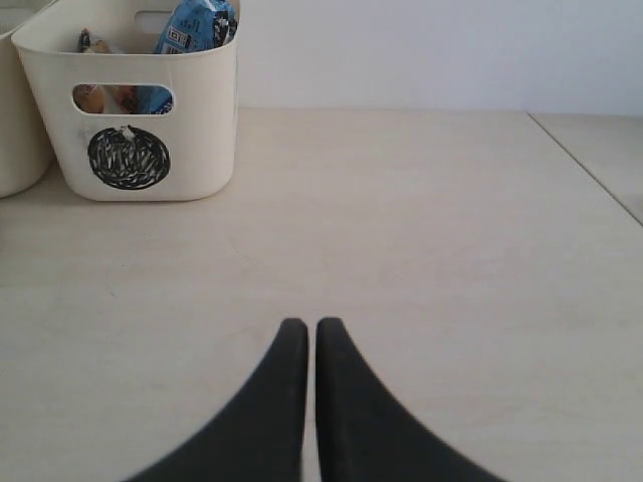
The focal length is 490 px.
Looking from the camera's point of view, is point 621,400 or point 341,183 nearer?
point 621,400

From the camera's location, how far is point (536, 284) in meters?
0.41

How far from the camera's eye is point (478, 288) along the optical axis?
39.9 cm

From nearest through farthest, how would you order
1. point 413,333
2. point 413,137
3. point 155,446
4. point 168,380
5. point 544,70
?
point 155,446, point 168,380, point 413,333, point 413,137, point 544,70

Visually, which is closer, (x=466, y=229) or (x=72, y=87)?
(x=72, y=87)

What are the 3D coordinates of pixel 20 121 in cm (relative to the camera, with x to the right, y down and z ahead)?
(-26.1, -8.7, 43.7)

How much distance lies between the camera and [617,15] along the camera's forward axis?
0.62m

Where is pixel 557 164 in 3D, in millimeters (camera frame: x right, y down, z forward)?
(274, -65, 575)

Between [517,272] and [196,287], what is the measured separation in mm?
264

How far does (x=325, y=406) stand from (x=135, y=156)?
0.39 m

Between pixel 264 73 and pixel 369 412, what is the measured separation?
1.987 feet

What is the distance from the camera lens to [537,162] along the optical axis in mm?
577

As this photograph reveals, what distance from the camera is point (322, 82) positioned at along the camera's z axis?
0.65 metres

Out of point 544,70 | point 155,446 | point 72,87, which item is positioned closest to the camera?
point 155,446

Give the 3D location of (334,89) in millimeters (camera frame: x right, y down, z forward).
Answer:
(19, -173, 656)

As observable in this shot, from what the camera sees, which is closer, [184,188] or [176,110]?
[176,110]

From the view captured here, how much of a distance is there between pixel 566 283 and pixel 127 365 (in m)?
0.34

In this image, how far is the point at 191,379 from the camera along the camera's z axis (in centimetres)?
31.8

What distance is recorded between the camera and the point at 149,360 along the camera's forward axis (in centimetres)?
32.8

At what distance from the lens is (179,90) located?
39.8cm

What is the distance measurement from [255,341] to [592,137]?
0.53 meters

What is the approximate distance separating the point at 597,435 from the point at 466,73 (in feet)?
1.57

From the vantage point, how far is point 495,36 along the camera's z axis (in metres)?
0.63
